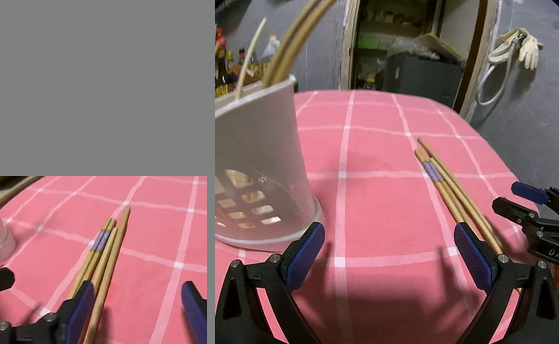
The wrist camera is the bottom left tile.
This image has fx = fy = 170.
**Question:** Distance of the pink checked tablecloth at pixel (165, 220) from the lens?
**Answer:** About 8.7 inches.

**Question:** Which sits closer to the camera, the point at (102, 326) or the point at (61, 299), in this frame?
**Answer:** The point at (102, 326).

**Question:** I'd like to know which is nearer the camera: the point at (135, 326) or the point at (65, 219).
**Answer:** The point at (135, 326).

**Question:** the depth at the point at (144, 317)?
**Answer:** About 5.6 inches.

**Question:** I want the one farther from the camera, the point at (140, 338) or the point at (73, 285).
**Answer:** The point at (73, 285).

